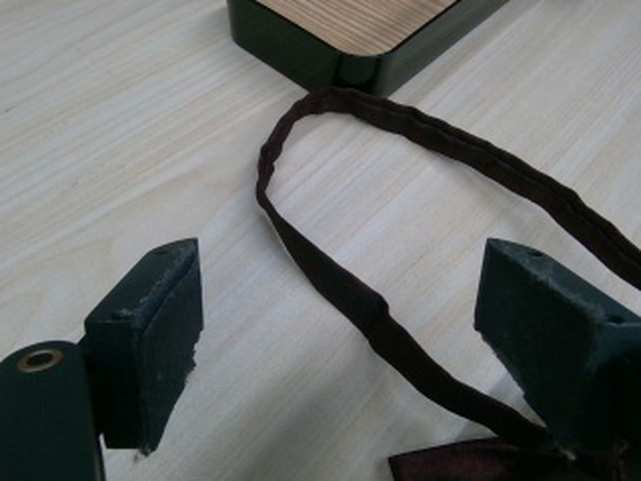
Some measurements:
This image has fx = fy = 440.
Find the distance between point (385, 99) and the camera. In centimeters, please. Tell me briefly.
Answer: 21.1 centimeters, roughly.
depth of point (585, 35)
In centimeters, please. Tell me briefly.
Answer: I'd say 25.5 centimeters.
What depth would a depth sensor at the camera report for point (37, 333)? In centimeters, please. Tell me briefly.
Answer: Somewhere near 14.1 centimeters.
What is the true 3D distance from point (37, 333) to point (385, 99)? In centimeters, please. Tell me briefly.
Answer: Looks like 17.6 centimeters.
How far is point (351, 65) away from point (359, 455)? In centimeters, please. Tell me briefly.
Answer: ~15.0 centimeters
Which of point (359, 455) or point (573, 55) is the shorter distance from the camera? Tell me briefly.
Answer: Going with point (359, 455).
